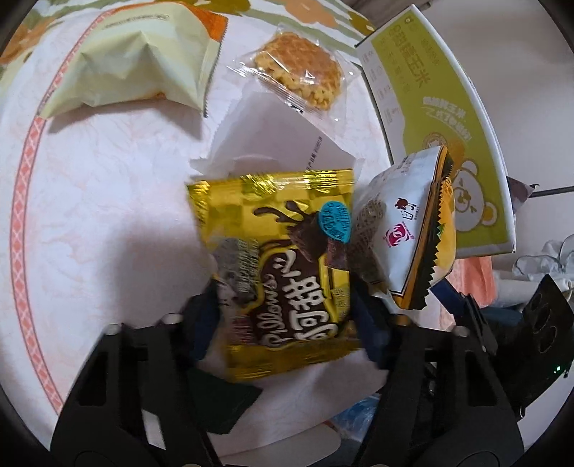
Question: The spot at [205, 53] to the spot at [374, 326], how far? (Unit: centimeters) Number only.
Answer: 16.7

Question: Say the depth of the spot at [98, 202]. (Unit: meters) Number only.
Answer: 0.089

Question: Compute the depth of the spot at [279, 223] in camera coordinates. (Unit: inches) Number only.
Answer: 3.7

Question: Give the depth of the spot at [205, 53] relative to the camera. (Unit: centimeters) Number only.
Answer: 9.8

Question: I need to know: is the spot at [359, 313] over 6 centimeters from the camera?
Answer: Yes.

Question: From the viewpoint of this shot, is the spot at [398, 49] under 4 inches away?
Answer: No.

